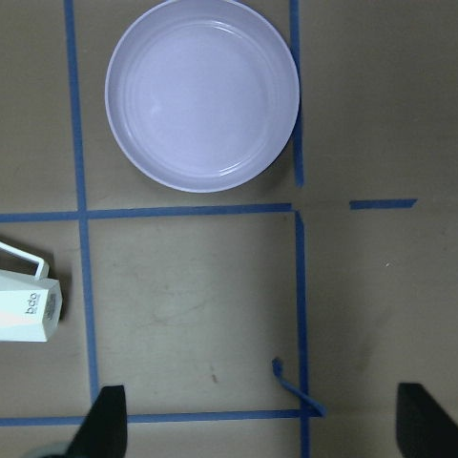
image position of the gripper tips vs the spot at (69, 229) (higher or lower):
Lower.
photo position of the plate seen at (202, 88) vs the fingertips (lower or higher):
Higher.
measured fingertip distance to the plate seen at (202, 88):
15 inches.
